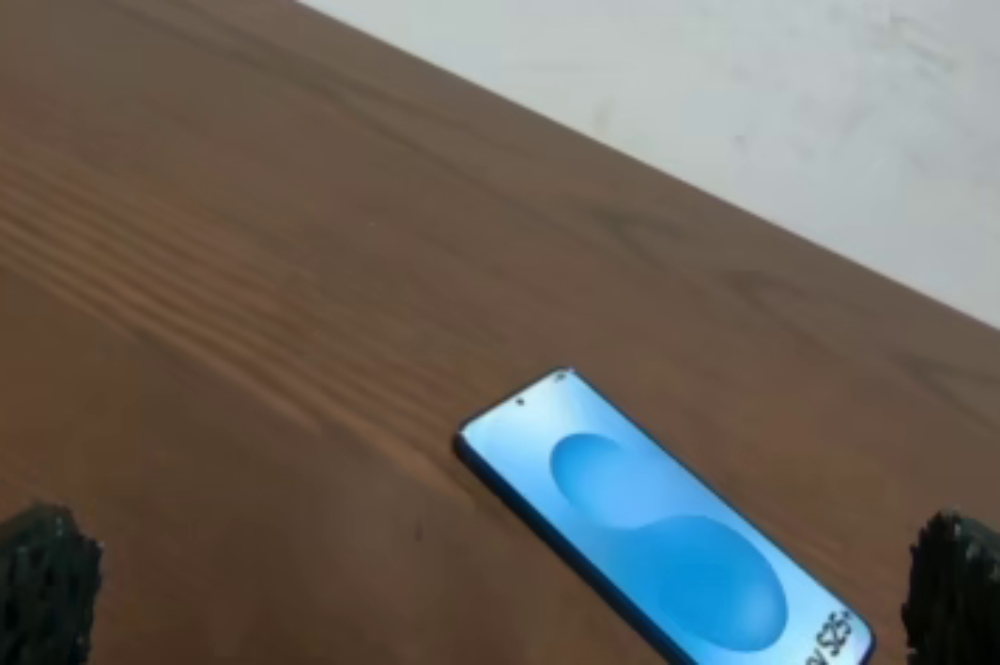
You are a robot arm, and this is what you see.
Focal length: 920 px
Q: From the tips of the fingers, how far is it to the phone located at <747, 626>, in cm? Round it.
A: About 25 centimetres from the phone located at <747, 626>.
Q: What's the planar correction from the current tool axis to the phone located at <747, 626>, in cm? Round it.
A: The gripper should go 8 centimetres right and 18 centimetres down.
